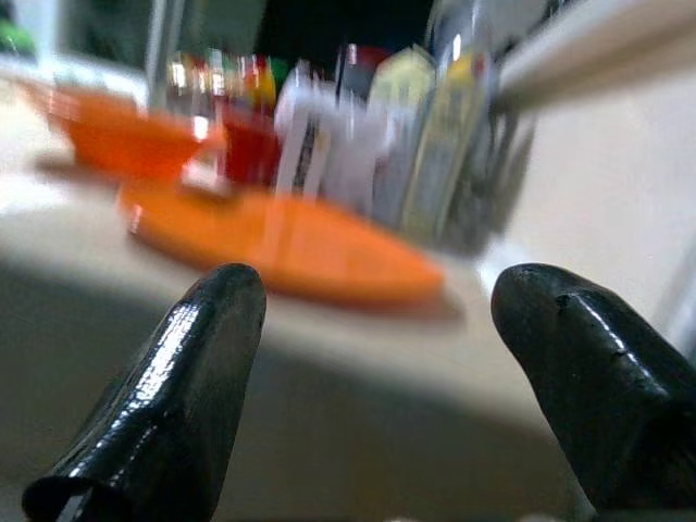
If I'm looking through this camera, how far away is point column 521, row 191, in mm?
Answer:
~452 mm
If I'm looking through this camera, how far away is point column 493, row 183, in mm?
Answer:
~583 mm
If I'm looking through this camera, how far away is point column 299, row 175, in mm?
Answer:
~499 mm
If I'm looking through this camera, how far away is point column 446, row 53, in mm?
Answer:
~575 mm
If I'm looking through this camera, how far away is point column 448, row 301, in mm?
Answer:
~308 mm
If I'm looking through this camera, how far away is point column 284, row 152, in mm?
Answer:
~491 mm
